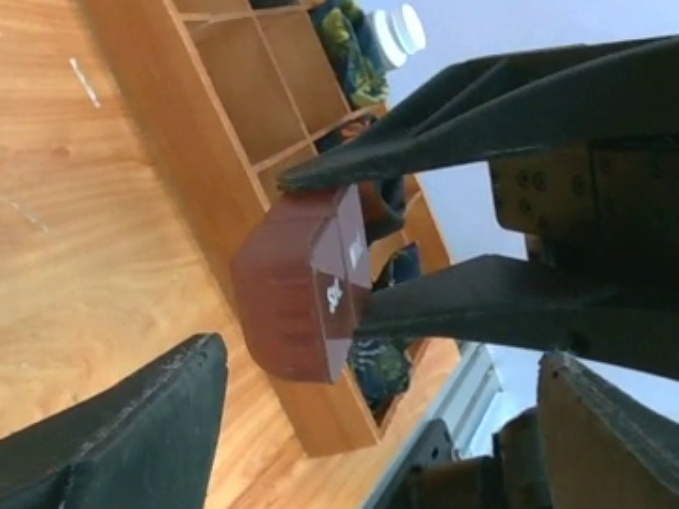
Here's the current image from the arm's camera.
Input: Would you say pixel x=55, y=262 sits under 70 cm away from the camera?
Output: Yes
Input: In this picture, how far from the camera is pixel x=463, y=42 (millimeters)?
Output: 766 mm
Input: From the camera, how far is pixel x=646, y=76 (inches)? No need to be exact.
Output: 7 in
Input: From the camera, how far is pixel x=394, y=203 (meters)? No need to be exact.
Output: 0.52 m
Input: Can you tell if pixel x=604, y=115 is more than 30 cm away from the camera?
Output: No
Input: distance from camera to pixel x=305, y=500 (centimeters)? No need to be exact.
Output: 43 cm
